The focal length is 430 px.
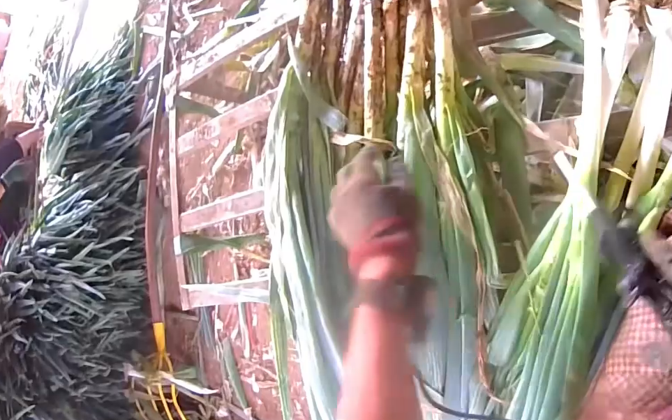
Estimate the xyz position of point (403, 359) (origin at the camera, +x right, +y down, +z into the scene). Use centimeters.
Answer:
(5.3, 12.4, 33.8)

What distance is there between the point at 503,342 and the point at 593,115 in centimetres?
29.5

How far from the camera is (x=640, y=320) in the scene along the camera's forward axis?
33.7cm

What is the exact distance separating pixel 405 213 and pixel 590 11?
359 mm

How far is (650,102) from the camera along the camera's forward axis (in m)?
0.398

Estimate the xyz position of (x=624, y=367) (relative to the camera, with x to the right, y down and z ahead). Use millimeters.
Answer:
(281, 155, 331)

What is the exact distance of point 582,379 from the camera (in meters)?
0.378

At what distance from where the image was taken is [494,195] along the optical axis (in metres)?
0.512

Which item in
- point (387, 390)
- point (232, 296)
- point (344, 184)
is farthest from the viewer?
point (232, 296)

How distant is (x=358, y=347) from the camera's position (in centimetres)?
34.9

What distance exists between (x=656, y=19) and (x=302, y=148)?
0.498 metres

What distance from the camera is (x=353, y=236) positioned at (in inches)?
16.18

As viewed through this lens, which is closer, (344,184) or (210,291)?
(344,184)

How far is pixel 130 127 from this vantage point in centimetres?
142.1

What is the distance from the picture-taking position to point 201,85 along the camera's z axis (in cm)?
100.0

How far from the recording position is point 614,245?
28.0cm

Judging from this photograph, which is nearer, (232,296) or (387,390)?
(387,390)

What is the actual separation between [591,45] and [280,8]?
0.909 metres

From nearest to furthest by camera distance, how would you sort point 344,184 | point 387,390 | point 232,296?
point 387,390 < point 344,184 < point 232,296

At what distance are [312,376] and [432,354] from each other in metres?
0.167

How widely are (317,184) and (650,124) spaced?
1.397ft

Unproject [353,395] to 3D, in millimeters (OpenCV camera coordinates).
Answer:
(9, 149, 325)
